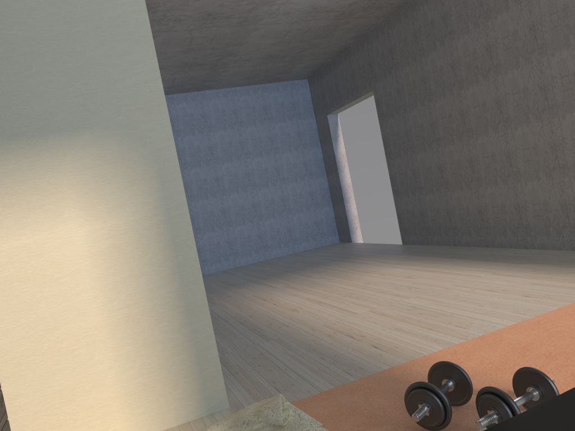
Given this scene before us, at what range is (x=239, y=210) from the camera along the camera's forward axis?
25.5ft

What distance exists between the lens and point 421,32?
5.39m

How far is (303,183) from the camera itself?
26.8 ft

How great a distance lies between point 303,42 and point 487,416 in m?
5.45

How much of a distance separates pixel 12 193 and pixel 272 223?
19.7 feet

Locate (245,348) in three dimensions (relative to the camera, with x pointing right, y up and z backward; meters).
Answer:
(-0.27, -0.86, -3.23)

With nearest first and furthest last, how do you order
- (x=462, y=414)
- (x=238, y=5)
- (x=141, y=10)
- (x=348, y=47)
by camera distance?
(x=462, y=414) → (x=141, y=10) → (x=238, y=5) → (x=348, y=47)

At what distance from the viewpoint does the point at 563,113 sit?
13.1ft

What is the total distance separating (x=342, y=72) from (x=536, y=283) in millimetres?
4604

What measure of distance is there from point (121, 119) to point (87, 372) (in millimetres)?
1105

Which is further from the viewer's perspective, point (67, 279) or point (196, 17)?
point (196, 17)

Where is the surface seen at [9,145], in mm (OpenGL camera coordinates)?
(-1141, 287, -2047)

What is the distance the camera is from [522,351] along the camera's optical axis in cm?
229

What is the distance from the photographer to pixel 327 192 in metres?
8.31

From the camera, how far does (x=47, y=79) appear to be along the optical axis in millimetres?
2105

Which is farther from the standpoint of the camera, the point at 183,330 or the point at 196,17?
the point at 196,17

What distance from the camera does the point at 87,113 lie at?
215cm

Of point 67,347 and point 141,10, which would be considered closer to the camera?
point 67,347

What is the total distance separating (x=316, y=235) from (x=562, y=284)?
5147mm

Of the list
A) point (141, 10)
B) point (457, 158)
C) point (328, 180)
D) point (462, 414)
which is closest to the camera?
point (462, 414)

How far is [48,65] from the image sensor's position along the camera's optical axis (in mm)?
2108

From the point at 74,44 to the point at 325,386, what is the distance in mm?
1903

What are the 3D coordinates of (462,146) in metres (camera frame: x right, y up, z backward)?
(1.81, 0.72, -5.16)
